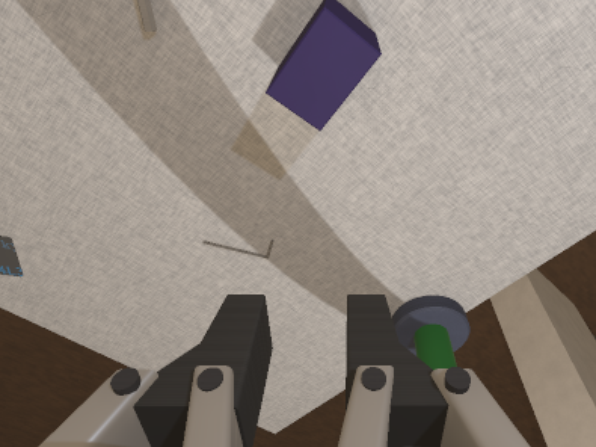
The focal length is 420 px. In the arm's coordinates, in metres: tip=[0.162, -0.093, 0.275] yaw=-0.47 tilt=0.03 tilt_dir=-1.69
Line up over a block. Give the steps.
Block: pixel (325, 64)
Where the gripper would land: (332, 77)
Gap right in the image ≈ -0.004 m
Gap up in the image ≈ 0.008 m
Image right, in the arm's axes = (cos(yaw), sin(yaw)) = (cos(-0.47), sin(-0.47)) = (0.892, -0.453)
Image up, in the arm's axes = (-sin(yaw), cos(yaw)) = (0.453, 0.892)
Move = gap right × image right + gap up × image up = -0.004 × (0.892, -0.453) + 0.008 × (0.453, 0.892) = (0.000, 0.009) m
Goal = tip + move = (0.162, -0.093) + (0.000, 0.009) = (0.162, -0.084) m
Length of the move = √(0.000² + 0.009²) = 0.009 m
Lined up before the move (within 0.02 m)? 0.009 < 0.02, so yes
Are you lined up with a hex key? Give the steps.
Hex key: pixel (242, 249)
Where the gripper would land: (332, 77)
Gap right in the image ≈ -0.100 m
Gap up in the image ≈ -0.198 m
Image right, in the arm's axes = (cos(yaw), sin(yaw)) = (cos(-0.47), sin(-0.47)) = (0.892, -0.453)
Image up, in the arm's axes = (-sin(yaw), cos(yaw)) = (0.453, 0.892)
Move = gap right × image right + gap up × image up = -0.100 × (0.892, -0.453) + (-0.198) × (0.453, 0.892) = (-0.179, -0.131) m
Goal = tip + move = (0.162, -0.093) + (-0.179, -0.131) = (-0.017, -0.224) m
Length of the move = √((-0.179)² + (-0.131)²) = 0.222 m
Lined up (within 0.02 m)? 0.222 ≥ 0.02, so no
